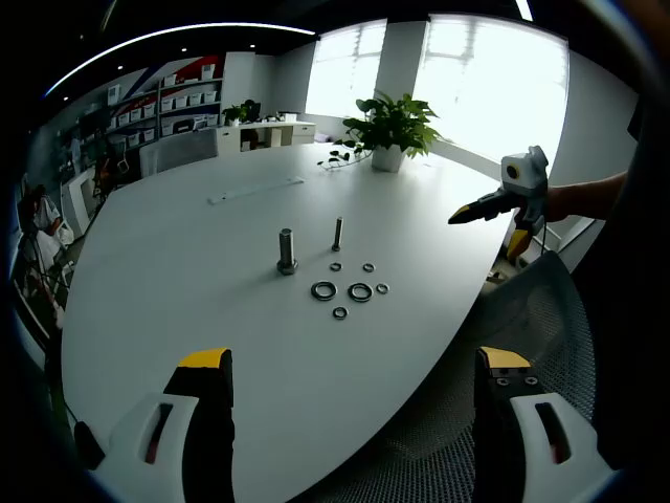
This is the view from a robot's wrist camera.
viewer distance to the table at (x=188, y=303)	25 cm.
3D distance between point (x=367, y=276) and the large bolt at (x=287, y=254)	13 cm.
est. distance the table at (x=188, y=303) to the small bolt at (x=337, y=233)	27 cm.
greater camera distance (the large bolt at (x=287, y=254), the small bolt at (x=337, y=233))	The small bolt.
point (x=452, y=106) vs point (x=315, y=330) closest	Point (x=315, y=330).
